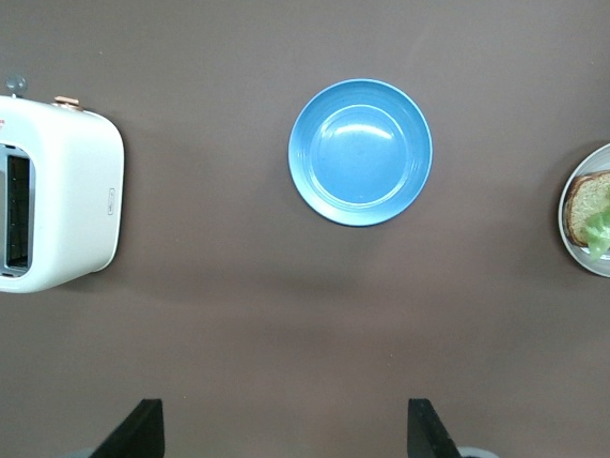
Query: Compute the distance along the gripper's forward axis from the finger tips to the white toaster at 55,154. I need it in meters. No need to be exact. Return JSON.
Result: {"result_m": 0.31}
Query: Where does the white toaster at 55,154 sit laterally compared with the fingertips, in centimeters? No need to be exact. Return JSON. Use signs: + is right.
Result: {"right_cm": -28}
